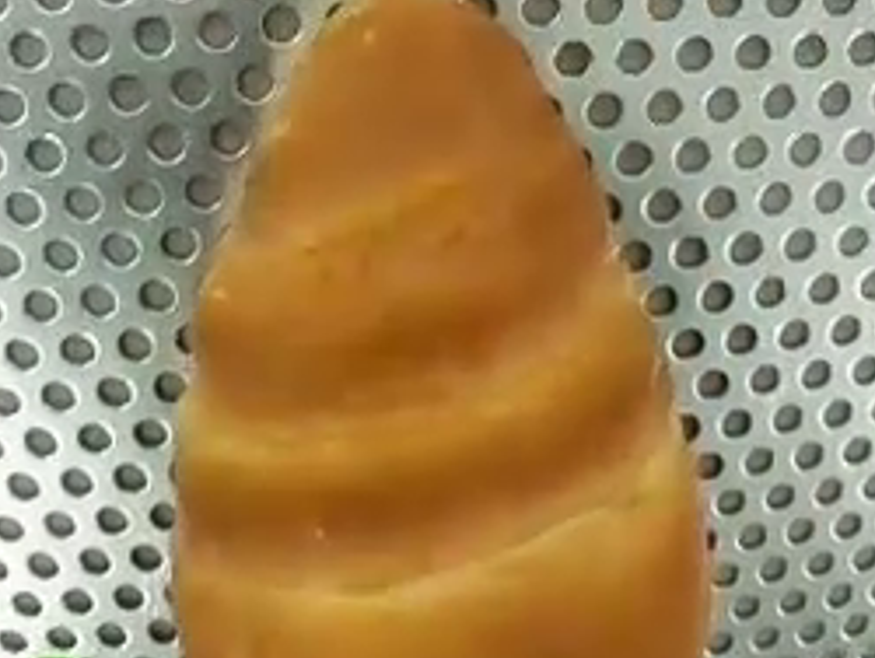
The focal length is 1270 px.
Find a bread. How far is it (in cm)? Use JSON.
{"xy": [439, 456], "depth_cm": 13.7}
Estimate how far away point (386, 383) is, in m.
0.137
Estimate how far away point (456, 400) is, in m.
0.137
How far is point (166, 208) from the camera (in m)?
0.163
